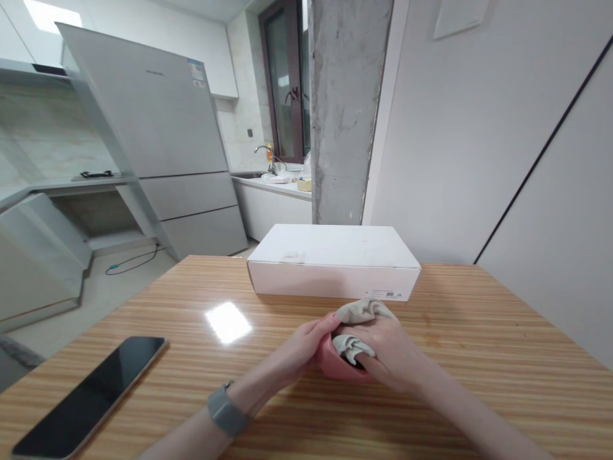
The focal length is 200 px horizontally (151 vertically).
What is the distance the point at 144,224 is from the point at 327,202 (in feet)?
6.64

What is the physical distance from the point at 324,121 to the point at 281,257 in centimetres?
61.6

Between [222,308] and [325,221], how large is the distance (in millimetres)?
579

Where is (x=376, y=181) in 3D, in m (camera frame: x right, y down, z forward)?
(0.249, -0.224, 0.683)

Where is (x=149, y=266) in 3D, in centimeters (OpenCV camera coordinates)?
(-140.4, 43.9, 187.9)

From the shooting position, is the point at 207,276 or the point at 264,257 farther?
the point at 207,276

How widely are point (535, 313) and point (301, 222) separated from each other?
114.3cm

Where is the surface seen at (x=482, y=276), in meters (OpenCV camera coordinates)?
(0.474, 0.164, 0.513)

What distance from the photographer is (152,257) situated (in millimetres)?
1999

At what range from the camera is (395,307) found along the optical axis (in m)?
0.42

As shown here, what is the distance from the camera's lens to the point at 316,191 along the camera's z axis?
83.7 centimetres

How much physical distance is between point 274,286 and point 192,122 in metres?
1.36

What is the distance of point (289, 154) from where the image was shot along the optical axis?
7.145 ft

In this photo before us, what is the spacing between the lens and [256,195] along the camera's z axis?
1.52m

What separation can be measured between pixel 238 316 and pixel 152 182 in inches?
50.68

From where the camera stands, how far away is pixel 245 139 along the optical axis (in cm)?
231.1

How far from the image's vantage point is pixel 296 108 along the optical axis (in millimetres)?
1617

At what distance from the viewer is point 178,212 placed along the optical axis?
1434 millimetres

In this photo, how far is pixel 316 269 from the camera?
40.8cm
